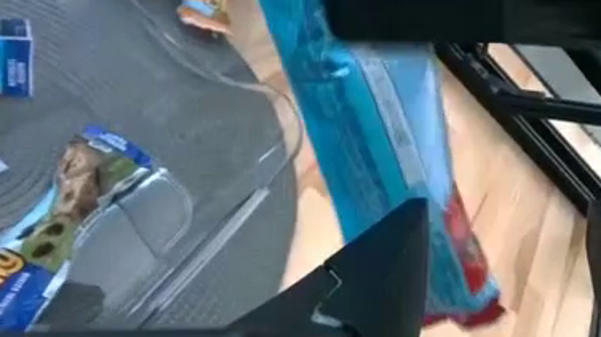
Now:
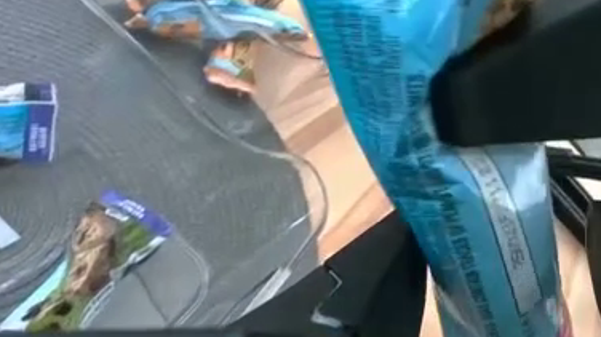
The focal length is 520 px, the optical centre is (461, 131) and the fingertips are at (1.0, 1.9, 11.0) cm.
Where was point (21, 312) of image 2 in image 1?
[15, 232]
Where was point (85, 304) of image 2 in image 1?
[76, 226]
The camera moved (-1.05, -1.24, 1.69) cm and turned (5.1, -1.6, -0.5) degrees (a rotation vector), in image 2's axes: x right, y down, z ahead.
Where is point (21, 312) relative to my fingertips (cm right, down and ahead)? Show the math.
Match in image 1: (15, 232)
Lens distortion: small
Without the rotation = (15, 232) rotated by (-5.1, 1.6, 0.5) degrees = (30, 274)
Parallax in y = 274 - 312 = -38 px
Pixels from centre = 274 - 131 = 143 px
Depth = (focal length * move down - pixels from centre * move ahead) / parallax = (520 * (-1.24) - 143 * 1.69) / (-38) = (-644.8 - 241.67) / (-38) = -886.47 / (-38) = 23.3 cm
Right of the camera ≈ -20.0 cm
Down from the camera ≈ 8.3 cm
Offset = (right, down, depth) - fingertips = (-20.0, 8.3, 23.3) - (1.0, 1.9, 11.0) = (-21.0, 6.4, 12.3) cm
Would closing now pinch that exact spot? no
